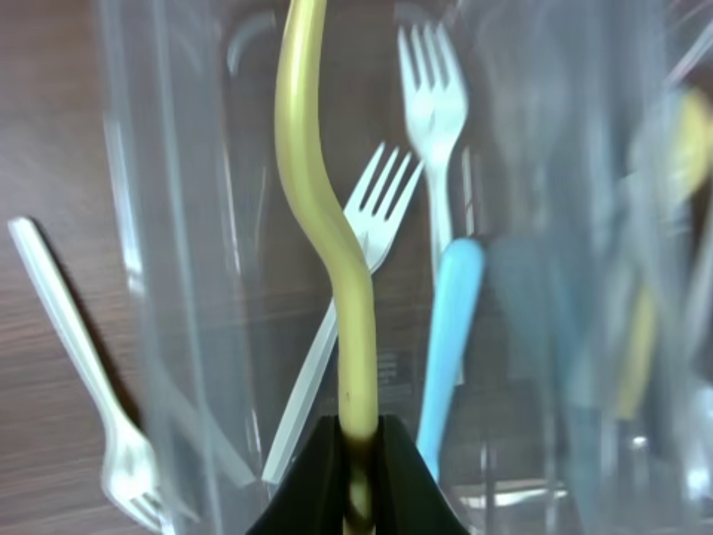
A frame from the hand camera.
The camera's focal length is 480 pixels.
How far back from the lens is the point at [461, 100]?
Estimated at 0.243 meters.

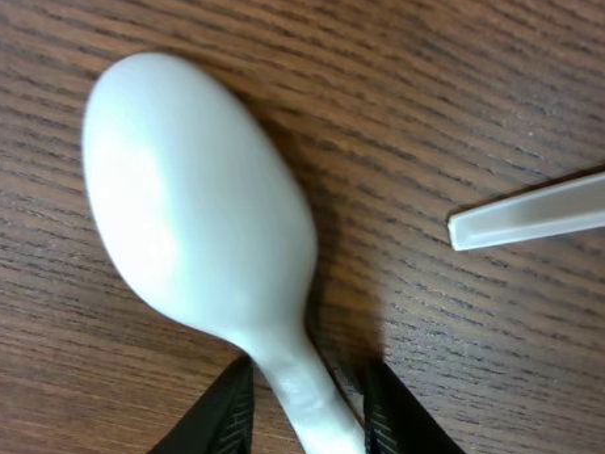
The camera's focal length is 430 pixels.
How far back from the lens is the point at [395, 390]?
Estimated at 0.076 meters.

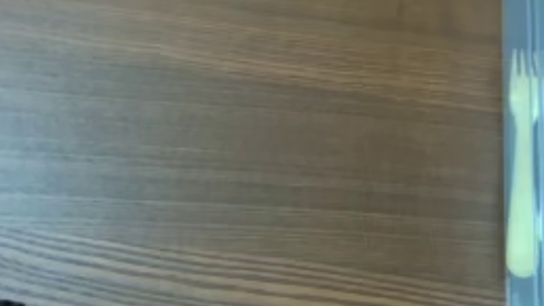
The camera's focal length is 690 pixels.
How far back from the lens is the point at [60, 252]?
Estimated at 0.454 meters.

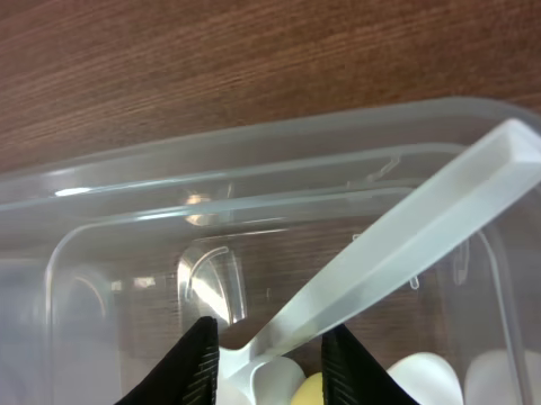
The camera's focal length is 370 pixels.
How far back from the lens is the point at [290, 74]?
Estimated at 0.165 meters.

